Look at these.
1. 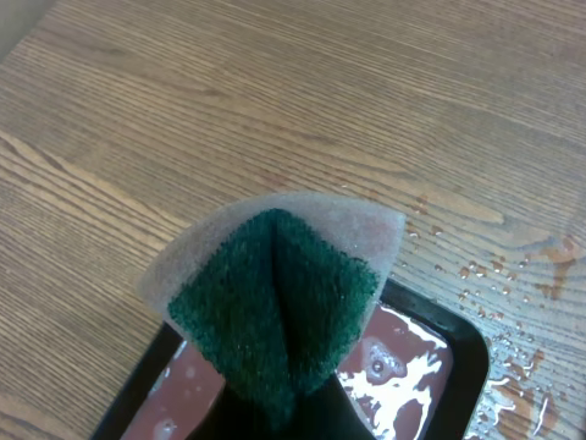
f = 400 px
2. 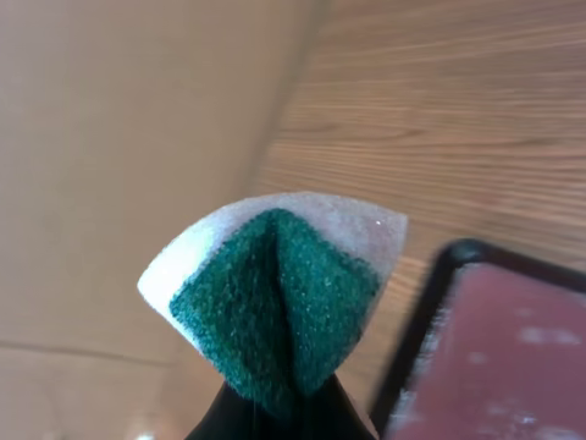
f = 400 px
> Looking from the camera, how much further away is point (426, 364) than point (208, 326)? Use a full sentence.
From the camera, point (426, 364) is more distant than point (208, 326) by 240 millimeters.
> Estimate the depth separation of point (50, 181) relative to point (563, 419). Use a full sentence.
The range offset of point (50, 181) beyond point (563, 419) is 153 millimeters.
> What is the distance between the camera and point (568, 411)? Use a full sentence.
Measured from the camera, point (568, 411) is 244 millimeters away.
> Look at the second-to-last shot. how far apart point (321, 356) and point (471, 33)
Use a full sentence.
The straight-line distance between point (321, 356) and point (471, 33) is 407 millimeters.
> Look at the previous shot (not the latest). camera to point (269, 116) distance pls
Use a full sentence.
Along the camera's viewing axis, point (269, 116) is 351 millimeters out.
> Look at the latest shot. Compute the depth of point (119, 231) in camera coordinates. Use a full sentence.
The photo places point (119, 231) at a depth of 446 millimeters.
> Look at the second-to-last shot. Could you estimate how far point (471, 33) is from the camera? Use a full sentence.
The estimated depth of point (471, 33) from the camera is 382 millimeters.
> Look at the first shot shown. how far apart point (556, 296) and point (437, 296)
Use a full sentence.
The distance separating point (556, 296) and point (437, 296) is roughly 87 millimeters.
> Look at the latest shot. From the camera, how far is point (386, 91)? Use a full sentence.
Along the camera's viewing axis, point (386, 91) is 435 millimeters out.
